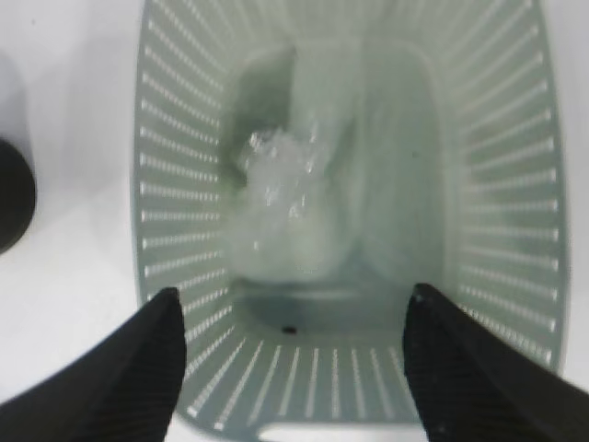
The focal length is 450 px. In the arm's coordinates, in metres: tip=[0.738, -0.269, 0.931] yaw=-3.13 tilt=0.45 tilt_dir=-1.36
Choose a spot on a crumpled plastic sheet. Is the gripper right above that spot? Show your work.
Crumpled plastic sheet: at (281, 176)
Going straight down, the gripper lands at: (309, 251)
Gap right in the picture ~ -0.016 m
Gap up in the picture ~ 0.042 m
Picture right, in the arm's axes = (cos(yaw), sin(yaw)) = (cos(-3.13), sin(-3.13)) = (-1.000, -0.012)
Picture up, in the arm's axes = (-sin(yaw), cos(yaw)) = (0.012, -1.000)
Move = gap right * picture right + gap up * picture up = -0.016 * (-1.000, -0.012) + 0.042 * (0.012, -1.000) = (0.017, -0.042) m
New position = tip + move = (0.738, -0.269) + (0.017, -0.042) = (0.755, -0.311) m
Distance to move = sqrt(0.017**2 + (-0.042)**2) = 0.045 m
Lined up (within 0.02 m)? 0.045 >= 0.02, so no
